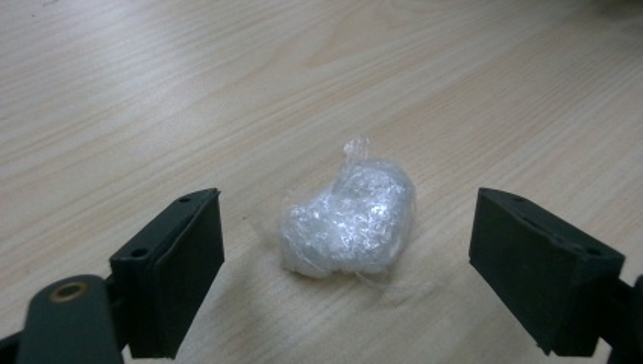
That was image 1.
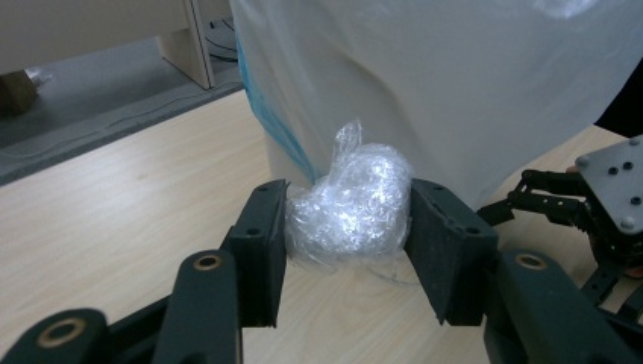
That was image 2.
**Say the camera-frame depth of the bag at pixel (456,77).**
143 millimeters

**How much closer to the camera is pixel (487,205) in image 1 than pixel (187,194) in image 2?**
261 millimeters

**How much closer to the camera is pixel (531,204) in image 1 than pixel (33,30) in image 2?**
1018 millimeters

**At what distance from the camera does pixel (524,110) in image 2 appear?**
148 millimeters

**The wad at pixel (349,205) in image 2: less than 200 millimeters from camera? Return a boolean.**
true

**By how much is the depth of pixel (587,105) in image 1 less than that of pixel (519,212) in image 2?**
192 millimeters

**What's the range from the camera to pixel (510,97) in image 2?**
144 millimeters

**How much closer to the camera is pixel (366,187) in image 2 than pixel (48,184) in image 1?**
32 millimeters

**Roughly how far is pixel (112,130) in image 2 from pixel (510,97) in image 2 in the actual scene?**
1594 millimeters

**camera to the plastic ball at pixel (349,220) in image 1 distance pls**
103 millimeters

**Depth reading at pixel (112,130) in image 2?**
1396 millimeters

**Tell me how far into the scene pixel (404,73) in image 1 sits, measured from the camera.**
165 millimeters

